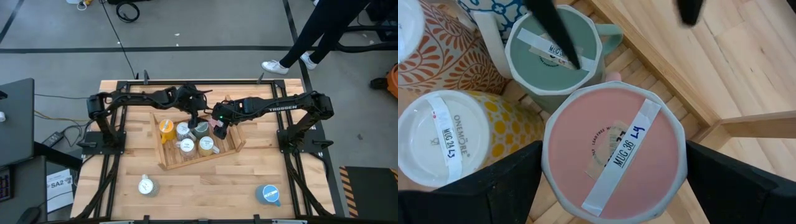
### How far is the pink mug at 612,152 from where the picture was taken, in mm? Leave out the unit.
100

